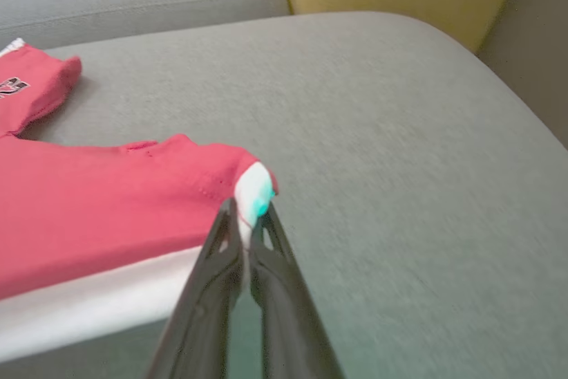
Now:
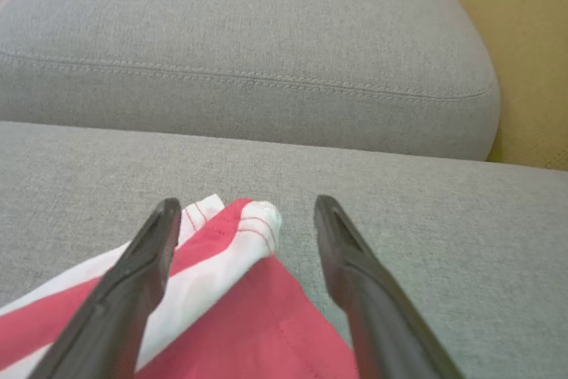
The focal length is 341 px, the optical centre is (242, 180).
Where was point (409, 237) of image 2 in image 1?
[153, 50]
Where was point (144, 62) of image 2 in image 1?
[22, 21]
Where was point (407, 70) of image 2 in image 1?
out of view
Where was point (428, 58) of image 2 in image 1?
out of view
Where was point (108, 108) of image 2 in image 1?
hidden
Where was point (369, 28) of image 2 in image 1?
out of view
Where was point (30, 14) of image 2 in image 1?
out of view
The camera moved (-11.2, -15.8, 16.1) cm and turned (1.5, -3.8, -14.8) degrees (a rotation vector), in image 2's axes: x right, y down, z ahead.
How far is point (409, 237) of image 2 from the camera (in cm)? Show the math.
In image 1: (153, 50)
Lens distortion: small
Without the rotation = (153, 50) rotated by (-1.5, 3.8, 14.8) degrees = (211, 46)
Parallax in x = 211 - 409 = -198 px
Pixels from centre = 211 - 242 = -31 px
Depth = (focal length * move right - pixels from centre * move ahead) / parallax = (341 * (-11.2) - (-31) * 16.1) / (-198) = (-3819.2 - (-499.1)) / (-198) = -3320.1 / (-198) = 16.8 cm
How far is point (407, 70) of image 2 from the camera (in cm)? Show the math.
In image 1: out of view, so can't triangulate
Estimated depth: about 31.1 cm
